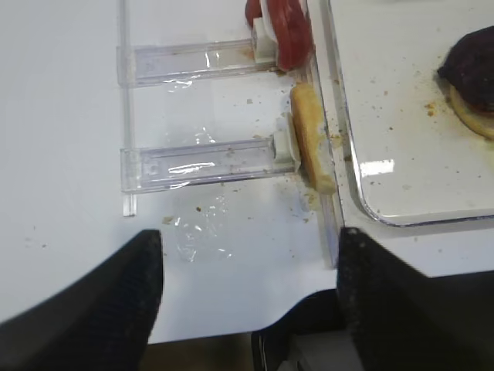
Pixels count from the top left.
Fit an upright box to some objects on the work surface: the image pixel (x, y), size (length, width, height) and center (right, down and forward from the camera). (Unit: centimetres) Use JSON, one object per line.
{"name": "clear plastic rail", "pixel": [150, 170], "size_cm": [15.2, 4.0, 4.4], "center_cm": [-3.6, -2.5, 31.8]}

